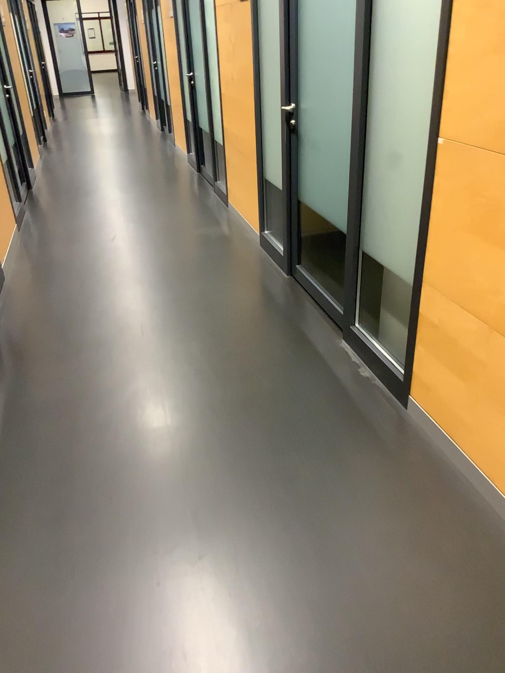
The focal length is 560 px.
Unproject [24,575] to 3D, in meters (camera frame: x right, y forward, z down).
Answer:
(-0.68, 1.67, 0.74)

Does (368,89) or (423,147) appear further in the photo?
(368,89)

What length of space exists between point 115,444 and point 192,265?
185cm

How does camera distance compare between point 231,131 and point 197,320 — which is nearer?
point 197,320

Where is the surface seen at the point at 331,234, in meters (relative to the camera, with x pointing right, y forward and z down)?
(0.55, 3.86, -0.66)

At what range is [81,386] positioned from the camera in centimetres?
256

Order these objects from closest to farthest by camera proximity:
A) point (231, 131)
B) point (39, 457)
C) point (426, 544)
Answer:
point (426, 544) → point (39, 457) → point (231, 131)

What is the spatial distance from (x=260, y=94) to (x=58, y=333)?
1.99m

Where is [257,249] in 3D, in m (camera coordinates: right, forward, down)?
(0.05, 4.03, -0.57)

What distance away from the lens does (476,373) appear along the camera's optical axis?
180cm

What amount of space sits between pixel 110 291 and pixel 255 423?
163cm

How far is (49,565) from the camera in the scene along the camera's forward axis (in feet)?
5.55

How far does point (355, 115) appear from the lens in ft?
7.65

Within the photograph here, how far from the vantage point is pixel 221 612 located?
153 centimetres

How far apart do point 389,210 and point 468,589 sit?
4.47 ft

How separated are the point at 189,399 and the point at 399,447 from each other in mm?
904

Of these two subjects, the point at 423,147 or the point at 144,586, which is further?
the point at 423,147

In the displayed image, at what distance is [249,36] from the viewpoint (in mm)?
3670

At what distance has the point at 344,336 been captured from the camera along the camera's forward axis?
2838 mm

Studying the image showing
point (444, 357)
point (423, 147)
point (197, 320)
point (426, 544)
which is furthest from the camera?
point (197, 320)

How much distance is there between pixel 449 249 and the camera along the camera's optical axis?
1810mm

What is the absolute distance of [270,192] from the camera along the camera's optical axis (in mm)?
3666

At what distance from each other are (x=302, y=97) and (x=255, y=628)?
102 inches
